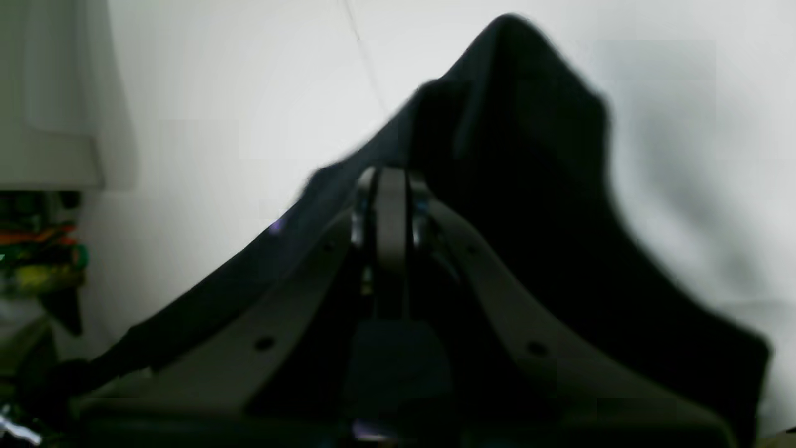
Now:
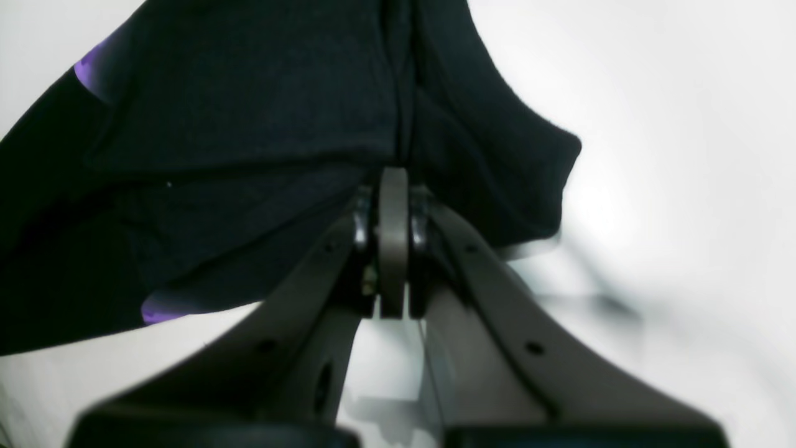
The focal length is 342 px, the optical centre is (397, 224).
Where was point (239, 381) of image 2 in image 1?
on the gripper
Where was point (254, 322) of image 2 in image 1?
on the gripper
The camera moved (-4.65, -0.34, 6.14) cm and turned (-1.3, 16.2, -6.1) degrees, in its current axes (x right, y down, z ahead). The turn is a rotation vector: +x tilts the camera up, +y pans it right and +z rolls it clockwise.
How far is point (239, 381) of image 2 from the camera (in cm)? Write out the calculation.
Same point in image 1: it moves with the camera, so can't triangulate
Estimated depth ≈ 5.1 cm
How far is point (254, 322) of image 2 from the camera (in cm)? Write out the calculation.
Same point in image 1: it moves with the camera, so can't triangulate
Estimated depth ≈ 6.4 cm
